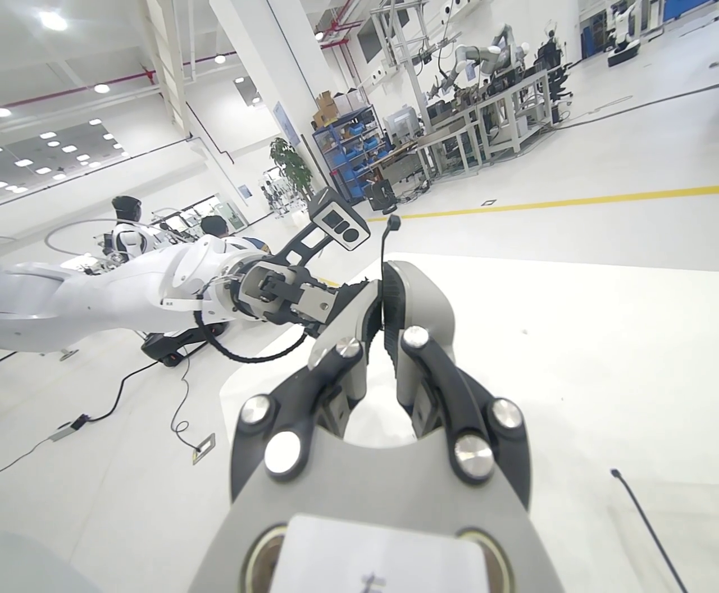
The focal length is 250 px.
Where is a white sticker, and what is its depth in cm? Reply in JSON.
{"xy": [326, 555], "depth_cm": 4.5}
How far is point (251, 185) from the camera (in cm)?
606.1
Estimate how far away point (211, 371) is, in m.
2.092
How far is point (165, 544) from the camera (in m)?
1.092
